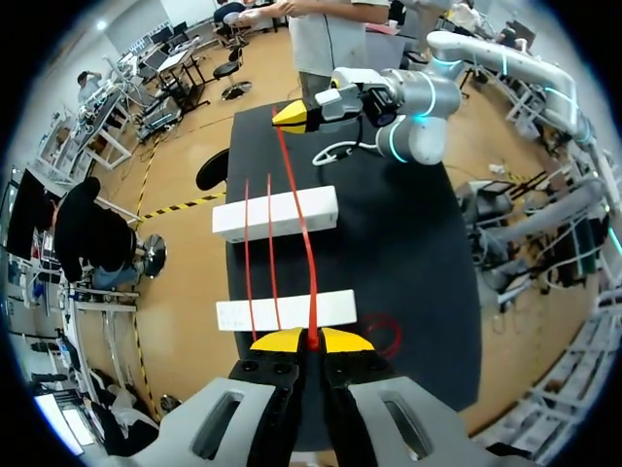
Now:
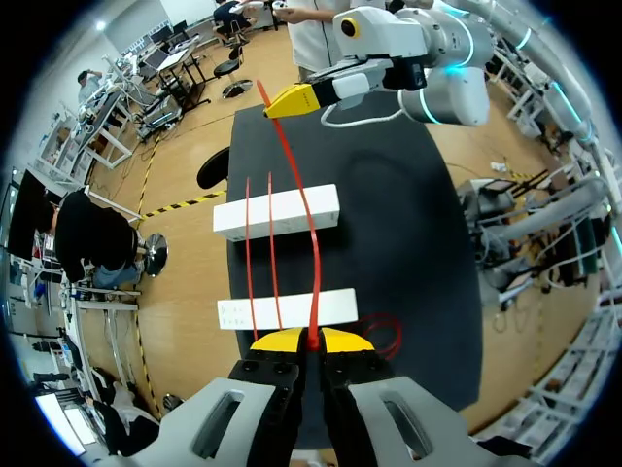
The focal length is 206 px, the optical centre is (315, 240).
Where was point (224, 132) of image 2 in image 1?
[223, 134]
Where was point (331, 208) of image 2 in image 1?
[330, 210]
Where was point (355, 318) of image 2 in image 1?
[354, 319]
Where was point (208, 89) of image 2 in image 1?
[207, 90]
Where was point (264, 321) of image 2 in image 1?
[263, 322]
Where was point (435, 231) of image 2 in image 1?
[434, 232]
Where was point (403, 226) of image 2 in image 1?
[402, 227]
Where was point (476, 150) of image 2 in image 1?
[475, 152]
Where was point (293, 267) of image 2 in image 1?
[292, 268]
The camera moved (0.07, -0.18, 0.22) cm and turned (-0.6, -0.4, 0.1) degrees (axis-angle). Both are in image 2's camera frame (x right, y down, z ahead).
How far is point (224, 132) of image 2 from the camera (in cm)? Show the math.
Same point in image 1: (223, 134)
Lens distortion: too large to triangulate
Depth by eye ~ 159.1 cm
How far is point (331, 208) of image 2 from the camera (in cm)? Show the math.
Same point in image 1: (330, 210)
Lens distortion: small
With the camera's turn undone = (330, 210) rotated by (0.6, 0.4, -0.1) degrees = (331, 208)
Parallax in x = 331 - 331 = 0 px, too small to triangulate
Depth by eye ~ 41.0 cm
